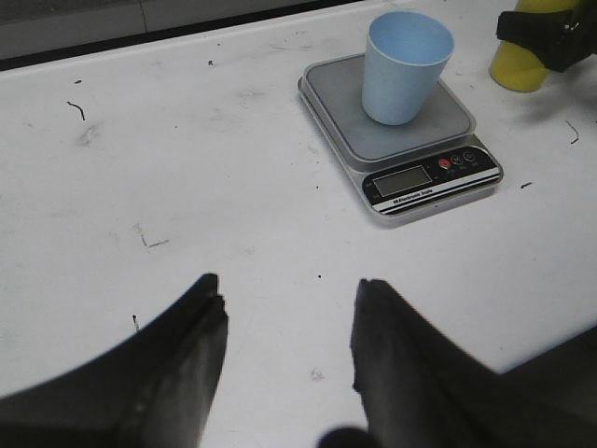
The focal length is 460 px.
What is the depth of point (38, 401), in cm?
6.3
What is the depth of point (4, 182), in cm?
42.5
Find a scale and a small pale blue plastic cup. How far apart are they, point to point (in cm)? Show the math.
Scale: at (423, 167), depth ≈ 44.2 cm
Small pale blue plastic cup: at (409, 50), depth ≈ 43.7 cm
Difference across the image ≈ 11.1 cm
Depth difference = 44.2 − 43.7 = 0.5 cm
Total distance = √(difference across the image² + depth difference²) = √(11.1² + 0.5²) = 11.1 cm
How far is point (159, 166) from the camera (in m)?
0.449
